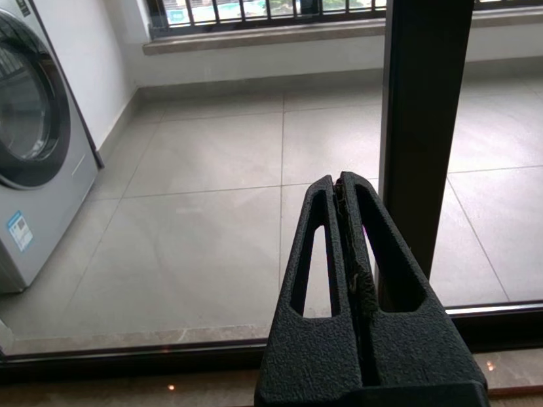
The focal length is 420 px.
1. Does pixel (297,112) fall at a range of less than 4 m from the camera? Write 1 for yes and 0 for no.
1
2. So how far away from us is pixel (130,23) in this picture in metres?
2.03 m.
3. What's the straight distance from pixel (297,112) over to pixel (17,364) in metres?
1.45 m.
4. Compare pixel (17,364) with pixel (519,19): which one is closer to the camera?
Pixel (17,364).
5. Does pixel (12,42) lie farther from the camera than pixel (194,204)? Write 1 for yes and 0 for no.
0
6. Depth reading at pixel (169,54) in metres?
2.15 m.
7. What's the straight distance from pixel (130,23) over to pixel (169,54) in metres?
0.22 m.
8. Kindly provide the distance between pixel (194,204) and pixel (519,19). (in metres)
1.73 m.
